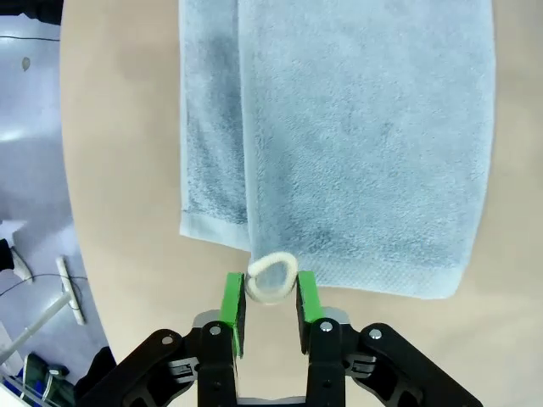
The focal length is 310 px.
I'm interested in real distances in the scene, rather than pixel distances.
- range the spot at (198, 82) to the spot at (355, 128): 96 mm.
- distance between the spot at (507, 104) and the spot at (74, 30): 303 mm.
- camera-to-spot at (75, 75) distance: 183 mm.
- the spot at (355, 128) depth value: 165 mm.
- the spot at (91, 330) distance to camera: 1689 mm.
